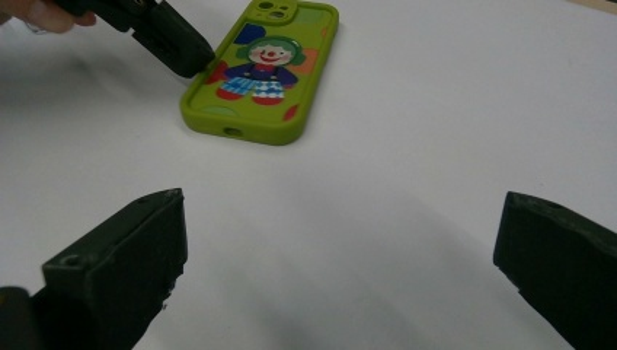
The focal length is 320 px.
Can you tell how far the spot at pixel [409, 158] is from the camera, in cm? Roughly is fine.

18 centimeters

Quick one: depth of the spot at pixel [251, 53], in cm? Roughly is fine.

22 centimeters

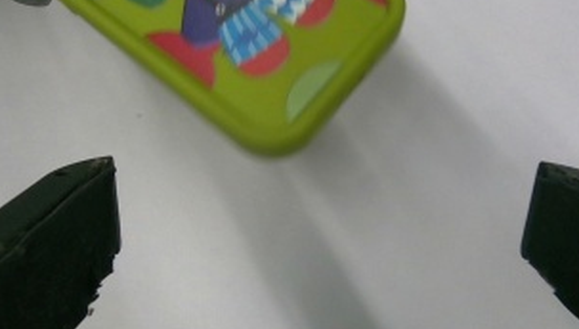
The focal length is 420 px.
Can you tell how far the spot at pixel [264, 100] is from the camera, in cm? Roughly is fine.

12 centimeters

Quick one: depth of the spot at pixel [352, 48], in cm? Roughly is fine.

12 centimeters

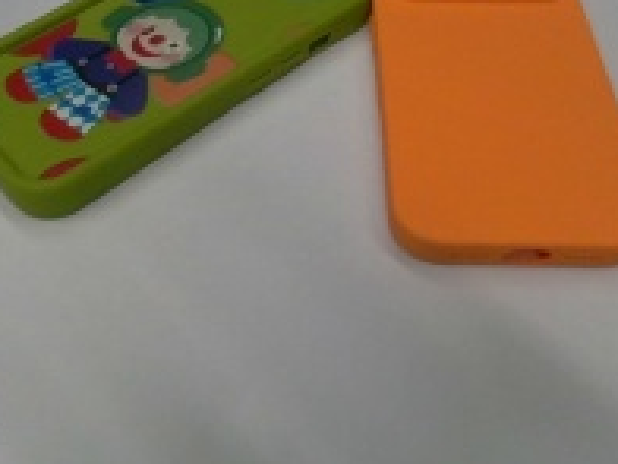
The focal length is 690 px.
Can you tell how far the spot at pixel [39, 260] is from the camera, in cm? Roughly is fine.

20 centimeters

Quick one: depth of the spot at pixel [329, 197], in cm? Roughly is fine.

21 centimeters

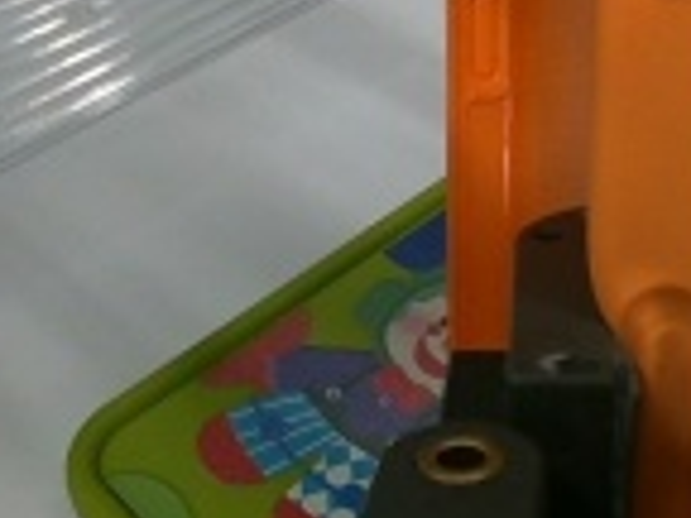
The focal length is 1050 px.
Can you tell how far the spot at pixel [232, 501] is from the camera, in cm? Roughly is fine.

20 centimeters

Quick one: depth of the spot at pixel [2, 117], in cm? Roughly is fine.

31 centimeters

